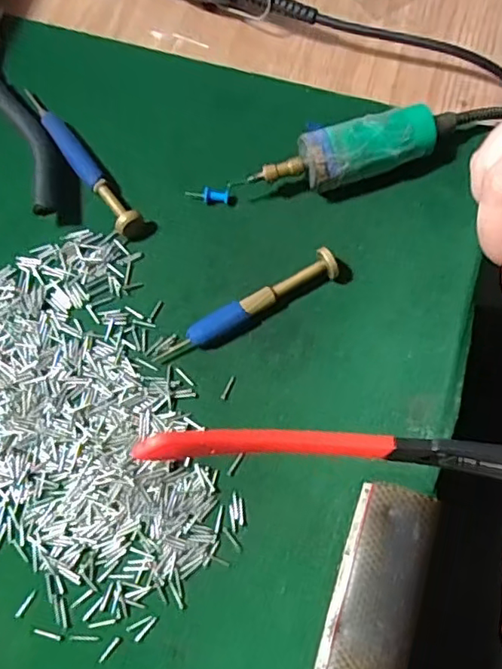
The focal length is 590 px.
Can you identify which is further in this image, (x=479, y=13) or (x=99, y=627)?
(x=479, y=13)

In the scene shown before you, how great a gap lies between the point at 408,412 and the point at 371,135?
134mm

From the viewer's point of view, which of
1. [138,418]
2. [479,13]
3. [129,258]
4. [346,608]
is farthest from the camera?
[479,13]

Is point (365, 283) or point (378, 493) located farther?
point (365, 283)

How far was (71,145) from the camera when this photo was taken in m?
0.319

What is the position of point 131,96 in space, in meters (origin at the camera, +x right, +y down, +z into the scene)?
(-0.067, -0.133, 0.339)

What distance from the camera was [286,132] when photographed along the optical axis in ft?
1.071

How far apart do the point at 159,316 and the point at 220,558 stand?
4.64 inches

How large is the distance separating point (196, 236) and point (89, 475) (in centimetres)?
13.0

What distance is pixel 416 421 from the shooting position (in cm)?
26.1

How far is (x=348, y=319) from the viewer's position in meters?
0.284

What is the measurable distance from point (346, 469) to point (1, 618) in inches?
6.33

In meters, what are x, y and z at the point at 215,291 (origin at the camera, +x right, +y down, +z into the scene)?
(-0.018, -0.021, 0.295)

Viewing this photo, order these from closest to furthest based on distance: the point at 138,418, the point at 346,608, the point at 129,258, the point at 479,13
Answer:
1. the point at 346,608
2. the point at 138,418
3. the point at 129,258
4. the point at 479,13

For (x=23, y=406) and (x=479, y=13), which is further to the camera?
(x=479, y=13)

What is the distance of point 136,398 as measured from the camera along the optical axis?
0.897 ft

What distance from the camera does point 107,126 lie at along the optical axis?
33.2 centimetres

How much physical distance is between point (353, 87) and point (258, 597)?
0.899ft

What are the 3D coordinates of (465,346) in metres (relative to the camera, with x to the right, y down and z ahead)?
(0.102, 0.006, 0.275)

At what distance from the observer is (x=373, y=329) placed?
0.280m

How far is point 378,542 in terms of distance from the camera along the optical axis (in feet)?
0.796

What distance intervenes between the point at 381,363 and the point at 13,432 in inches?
6.82

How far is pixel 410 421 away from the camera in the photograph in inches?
10.27
